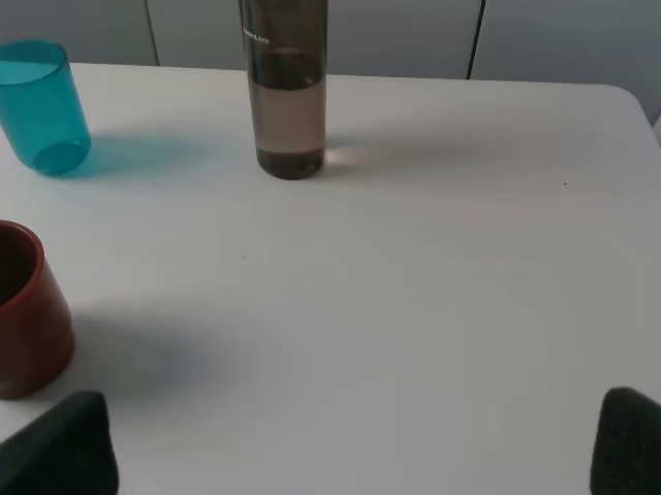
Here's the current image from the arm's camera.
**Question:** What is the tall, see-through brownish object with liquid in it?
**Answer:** A water bottle

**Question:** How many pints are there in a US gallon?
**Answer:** There are eight pints in a US gallon.

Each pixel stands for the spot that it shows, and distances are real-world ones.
**Question:** How far does point 524,243 sit from point 485,69?
**Answer:** approx. 34.3 centimetres

**Question:** From the camera's point of view, is the wide red cup at 26,310 or point 524,243 farther away?
**Answer:** point 524,243

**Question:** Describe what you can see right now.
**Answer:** A white table holds a clear teal cup, a dark red cup and a tall brownish bottle partly filled with liquid, with grey panels behind it and dark gripper fingers at the lower corners.

